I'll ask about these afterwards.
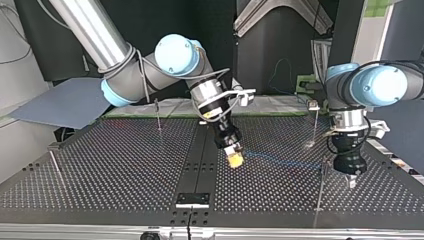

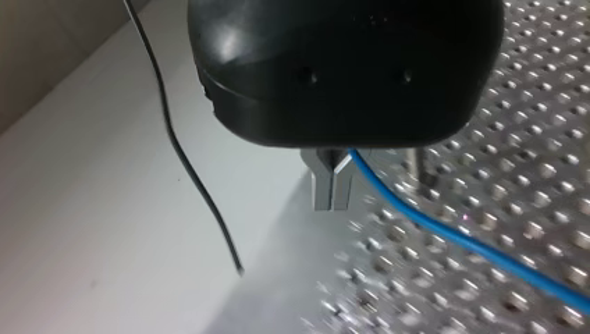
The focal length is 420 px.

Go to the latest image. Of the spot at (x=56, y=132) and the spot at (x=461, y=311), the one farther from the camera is the spot at (x=56, y=132).
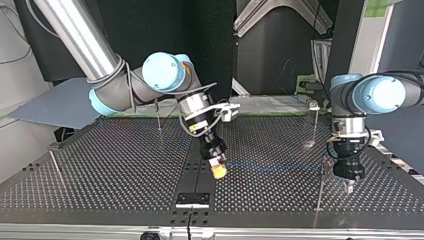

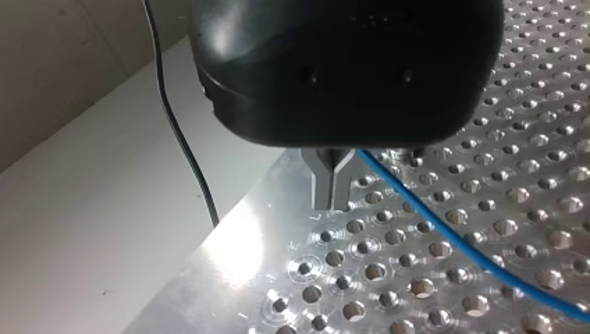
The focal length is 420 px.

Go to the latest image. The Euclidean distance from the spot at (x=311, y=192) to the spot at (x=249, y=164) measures 4ft.
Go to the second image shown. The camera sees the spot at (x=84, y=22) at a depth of 7ft.
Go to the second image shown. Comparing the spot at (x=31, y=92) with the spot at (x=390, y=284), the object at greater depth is the spot at (x=31, y=92).
